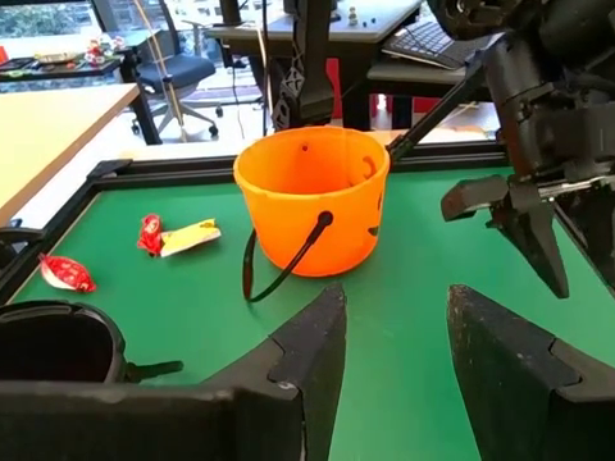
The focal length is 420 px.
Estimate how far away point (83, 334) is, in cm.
32.0
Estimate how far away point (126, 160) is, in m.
0.759
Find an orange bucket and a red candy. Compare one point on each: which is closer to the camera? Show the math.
Orange bucket: at (311, 170), depth ≈ 57.2 cm
Red candy: at (64, 273), depth ≈ 51.3 cm
Compare the depths: 51.3 < 57.2
Answer: red candy
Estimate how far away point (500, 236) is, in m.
0.562
